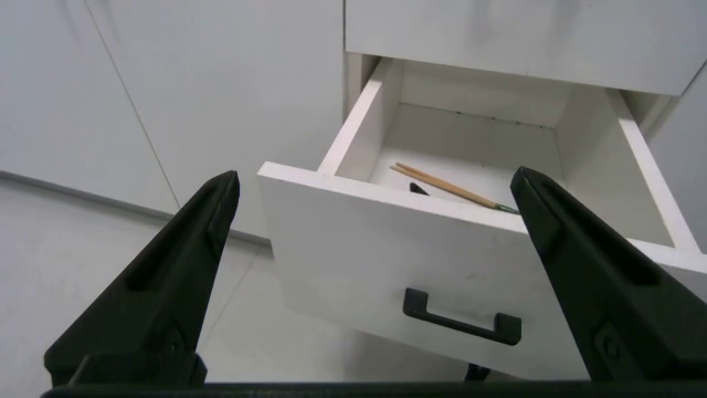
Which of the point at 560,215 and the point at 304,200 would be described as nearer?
the point at 560,215

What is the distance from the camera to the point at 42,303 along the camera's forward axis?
0.76 meters

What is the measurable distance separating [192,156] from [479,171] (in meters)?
0.50

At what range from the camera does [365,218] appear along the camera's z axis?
0.28 m

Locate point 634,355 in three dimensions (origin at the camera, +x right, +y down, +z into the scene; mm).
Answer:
(58, 31, 75)

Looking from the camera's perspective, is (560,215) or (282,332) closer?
(560,215)

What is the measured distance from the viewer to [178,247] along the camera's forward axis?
0.09m

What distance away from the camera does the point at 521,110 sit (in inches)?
24.34

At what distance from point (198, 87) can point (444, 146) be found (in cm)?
39.6

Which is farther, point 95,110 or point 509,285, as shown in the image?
point 95,110

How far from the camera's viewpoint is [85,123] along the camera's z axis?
68.1 centimetres

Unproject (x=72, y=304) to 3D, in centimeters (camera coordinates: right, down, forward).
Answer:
(-59.0, 21.0, 75.9)

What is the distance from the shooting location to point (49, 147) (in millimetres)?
766

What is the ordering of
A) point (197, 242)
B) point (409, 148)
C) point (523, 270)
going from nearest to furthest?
1. point (197, 242)
2. point (523, 270)
3. point (409, 148)

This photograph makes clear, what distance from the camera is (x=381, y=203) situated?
0.873 ft

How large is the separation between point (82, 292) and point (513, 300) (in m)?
0.87

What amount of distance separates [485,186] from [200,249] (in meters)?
0.50

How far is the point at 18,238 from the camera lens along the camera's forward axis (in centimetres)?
86.3

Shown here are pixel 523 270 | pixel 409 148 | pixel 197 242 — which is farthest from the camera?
pixel 409 148

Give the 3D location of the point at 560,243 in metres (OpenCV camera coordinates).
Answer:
(0.059, 0.011, 0.103)

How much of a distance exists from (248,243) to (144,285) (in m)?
0.80

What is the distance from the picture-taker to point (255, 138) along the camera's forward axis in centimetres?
58.6

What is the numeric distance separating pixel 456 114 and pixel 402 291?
415 mm
